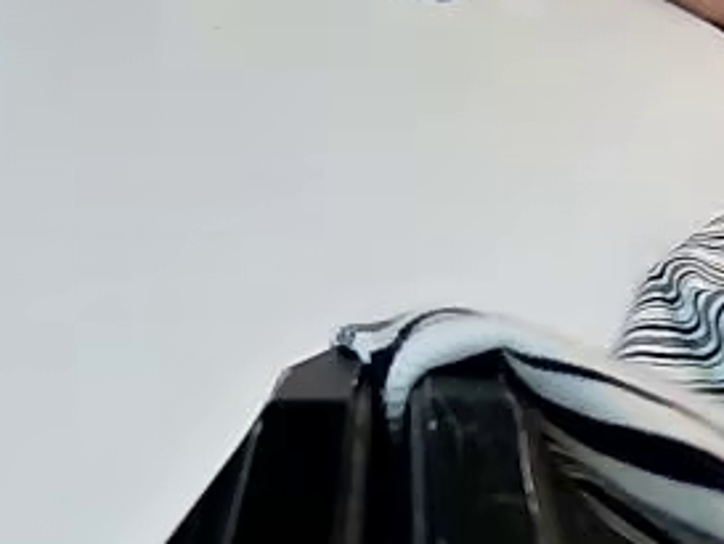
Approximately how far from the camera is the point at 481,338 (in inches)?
3.31

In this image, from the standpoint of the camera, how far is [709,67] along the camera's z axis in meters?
0.726

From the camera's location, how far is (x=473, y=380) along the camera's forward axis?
79 millimetres

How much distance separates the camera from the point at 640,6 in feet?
2.635

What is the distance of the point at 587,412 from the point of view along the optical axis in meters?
0.085
